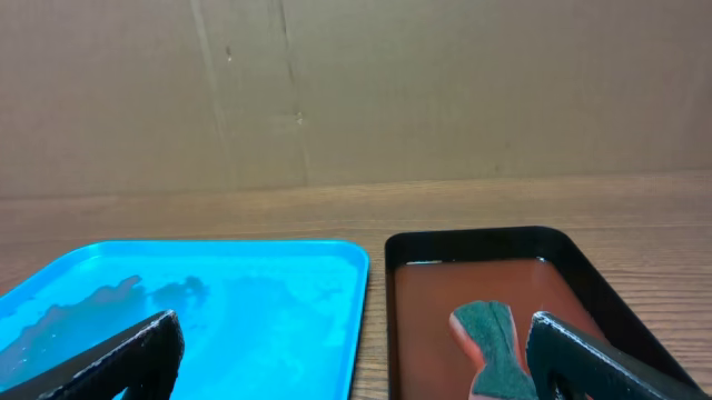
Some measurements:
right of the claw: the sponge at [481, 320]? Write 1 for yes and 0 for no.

1

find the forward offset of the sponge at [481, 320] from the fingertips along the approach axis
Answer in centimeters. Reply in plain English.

The forward offset of the sponge at [481, 320] from the gripper's fingertips along the approach axis is 15 centimeters.

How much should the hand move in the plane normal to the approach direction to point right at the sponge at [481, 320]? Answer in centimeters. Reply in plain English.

The in-plane displacement from the gripper axis to the sponge at [481, 320] amounts to 10 centimeters right and 14 centimeters down.

